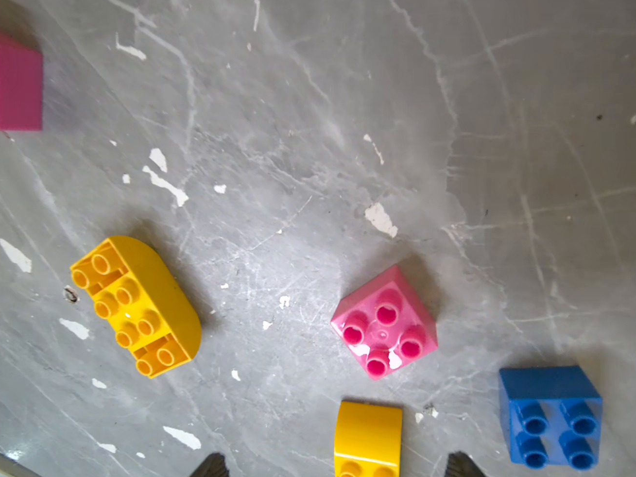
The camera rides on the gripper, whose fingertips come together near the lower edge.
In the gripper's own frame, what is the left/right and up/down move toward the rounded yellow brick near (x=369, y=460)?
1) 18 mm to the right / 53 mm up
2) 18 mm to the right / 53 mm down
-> 2
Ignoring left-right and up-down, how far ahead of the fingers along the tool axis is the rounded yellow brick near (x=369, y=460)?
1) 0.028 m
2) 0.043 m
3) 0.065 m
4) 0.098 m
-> 2
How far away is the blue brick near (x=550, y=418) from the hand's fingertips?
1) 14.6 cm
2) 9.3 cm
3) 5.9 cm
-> 2
